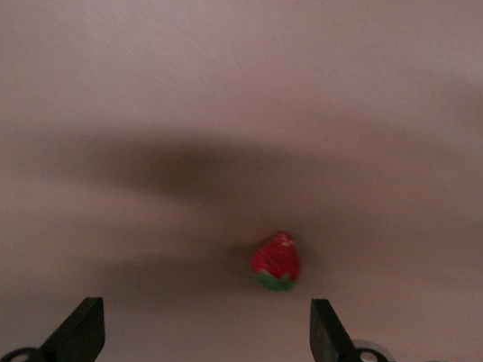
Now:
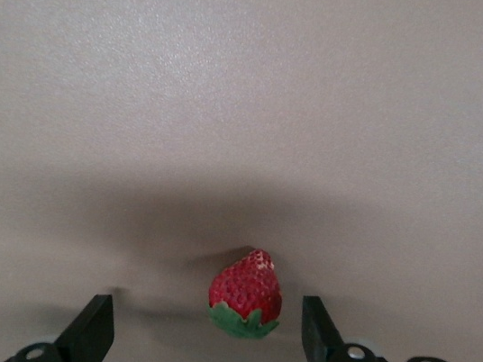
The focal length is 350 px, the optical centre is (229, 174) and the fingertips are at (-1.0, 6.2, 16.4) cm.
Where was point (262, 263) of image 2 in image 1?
[285, 241]
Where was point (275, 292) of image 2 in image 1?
[296, 260]
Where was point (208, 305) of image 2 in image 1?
[251, 269]
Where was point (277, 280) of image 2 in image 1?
[299, 250]
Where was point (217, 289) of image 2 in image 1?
[257, 261]
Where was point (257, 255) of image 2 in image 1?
[280, 235]
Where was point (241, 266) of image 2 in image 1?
[271, 245]
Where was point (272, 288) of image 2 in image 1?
[294, 258]
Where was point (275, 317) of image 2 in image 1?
[297, 276]
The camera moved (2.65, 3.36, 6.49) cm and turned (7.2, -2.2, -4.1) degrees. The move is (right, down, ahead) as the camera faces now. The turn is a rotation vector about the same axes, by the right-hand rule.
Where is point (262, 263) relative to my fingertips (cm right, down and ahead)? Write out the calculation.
Match in image 1: (285, 241)
Lens distortion: small
Corrected for the turn = (285, 241) rotated by (-7.2, 2.2, 4.1) degrees = (294, 293)
Disparity in x = 294 - 262 = 32 px
Pixels from centre = 294 - 229 = 65 px
Depth = (focal length * move right - pixels from centre * move ahead) / disparity = (350 * 2.65 - 65 * 6.49) / 32 = (927.5 - 421.85) / 32 = 505.65 / 32 = 15.8 cm
Right of the camera = (x - centre x) * depth / focal length = (262 - 229) * 15.8 / 350 = 1.5 cm
Down from the camera = (y - centre y) * depth / focal length = (263 - 174) * 15.8 / 350 = 4.0 cm
From the fingertips = (right, down, depth) - fingertips = (1.5, 4.0, 15.8) - (-1.0, 6.2, 16.4) = (2.5, -2.2, -0.6) cm
Between the fingers? no
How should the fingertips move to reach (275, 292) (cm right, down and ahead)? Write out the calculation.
Match in image 1: (296, 260)
Lens distortion: small
Corrected for the turn = (296, 260) rotated by (-7.2, 2.2, 4.1) degrees = (305, 315)
Disparity in x = 305 - 275 = 30 px
Pixels from centre = 305 - 229 = 76 px
Depth = (focal length * move right - pixels from centre * move ahead) / disparity = (350 * 2.65 - 76 * 6.49) / 30 = (927.5 - 493.24) / 30 = 434.26 / 30 = 14.5 cm
Right of the camera = (x - centre x) * depth / focal length = (275 - 229) * 14.5 / 350 = 1.9 cm
Down from the camera = (y - centre y) * depth / focal length = (292 - 174) * 14.5 / 350 = 4.9 cm
From the fingertips = (right, down, depth) - fingertips = (1.9, 4.9, 14.5) - (-1.0, 6.2, 16.4) = (2.9, -1.3, -1.9) cm
Between the fingers? maybe
